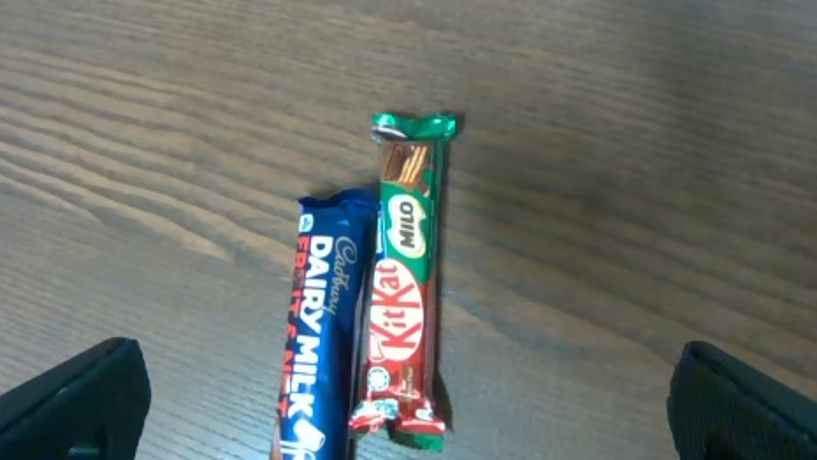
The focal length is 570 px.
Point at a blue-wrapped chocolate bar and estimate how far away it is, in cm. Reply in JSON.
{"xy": [338, 218], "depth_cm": 24.9}
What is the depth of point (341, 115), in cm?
28.7
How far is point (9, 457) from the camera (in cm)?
6.5
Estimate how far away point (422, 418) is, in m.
0.227
